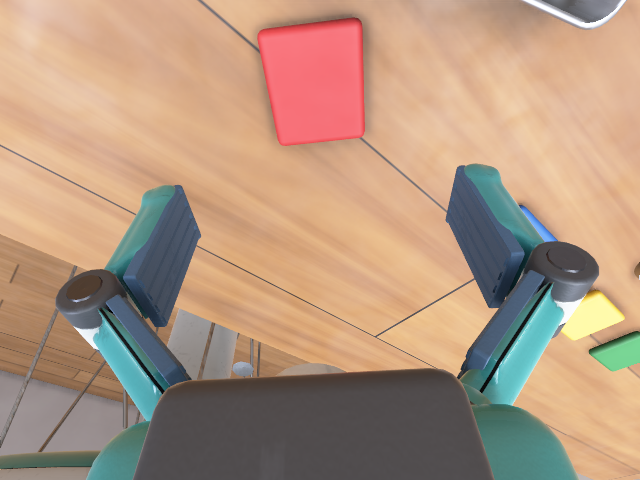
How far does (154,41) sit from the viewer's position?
175 mm

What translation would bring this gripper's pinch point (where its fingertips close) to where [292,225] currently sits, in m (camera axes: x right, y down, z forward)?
(-0.020, 0.004, 0.121)

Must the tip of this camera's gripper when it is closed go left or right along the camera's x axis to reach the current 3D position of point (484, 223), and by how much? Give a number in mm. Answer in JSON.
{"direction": "right", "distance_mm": 48}

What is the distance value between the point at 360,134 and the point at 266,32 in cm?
7.0

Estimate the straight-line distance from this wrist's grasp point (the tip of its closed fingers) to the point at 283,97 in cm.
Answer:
8.1

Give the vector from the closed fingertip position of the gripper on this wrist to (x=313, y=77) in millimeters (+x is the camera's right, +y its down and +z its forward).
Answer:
(-3, -67, 45)

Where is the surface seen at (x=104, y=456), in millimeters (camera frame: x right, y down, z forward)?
(-31, 31, 52)

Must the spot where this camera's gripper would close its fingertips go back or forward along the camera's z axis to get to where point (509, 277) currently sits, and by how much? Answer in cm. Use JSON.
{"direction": "back", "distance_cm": 3.6}

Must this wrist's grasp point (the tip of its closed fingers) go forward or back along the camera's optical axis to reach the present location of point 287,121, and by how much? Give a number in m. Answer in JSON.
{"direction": "forward", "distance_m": 0.060}

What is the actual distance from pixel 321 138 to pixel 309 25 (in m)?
0.056

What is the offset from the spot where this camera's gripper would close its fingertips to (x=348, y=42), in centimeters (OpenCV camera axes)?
(1.3, -7.8, 3.5)

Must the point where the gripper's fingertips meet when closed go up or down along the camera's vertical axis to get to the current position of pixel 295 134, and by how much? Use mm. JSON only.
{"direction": "up", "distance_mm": 44}

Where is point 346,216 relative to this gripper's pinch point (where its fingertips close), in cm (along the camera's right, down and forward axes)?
(1.8, -0.2, 11.6)

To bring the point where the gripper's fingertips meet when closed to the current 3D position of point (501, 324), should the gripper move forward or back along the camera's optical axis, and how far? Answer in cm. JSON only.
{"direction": "back", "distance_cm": 5.7}

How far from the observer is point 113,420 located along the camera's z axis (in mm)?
2130

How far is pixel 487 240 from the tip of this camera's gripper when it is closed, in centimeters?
5.9

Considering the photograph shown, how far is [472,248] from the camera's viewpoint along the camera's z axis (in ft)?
0.382

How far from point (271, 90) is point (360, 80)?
0.149ft

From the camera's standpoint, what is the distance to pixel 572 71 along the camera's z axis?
0.189 meters

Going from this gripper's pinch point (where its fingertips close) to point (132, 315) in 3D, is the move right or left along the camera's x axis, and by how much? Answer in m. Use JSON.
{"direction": "left", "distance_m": 0.045}
